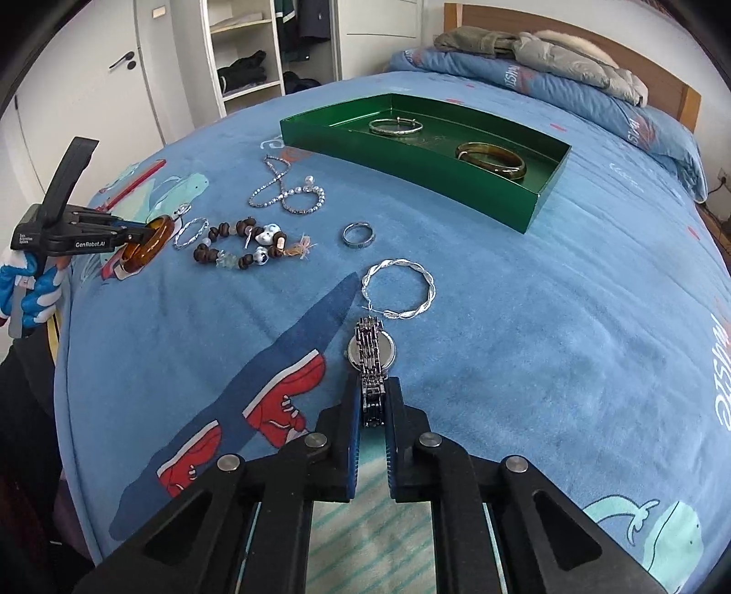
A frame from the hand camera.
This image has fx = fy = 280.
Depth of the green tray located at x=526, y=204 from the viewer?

16 cm

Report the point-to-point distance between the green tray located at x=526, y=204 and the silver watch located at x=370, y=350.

14 cm

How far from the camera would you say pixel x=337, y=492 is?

6 cm

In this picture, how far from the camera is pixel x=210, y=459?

10 cm

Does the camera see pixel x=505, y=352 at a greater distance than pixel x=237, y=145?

No

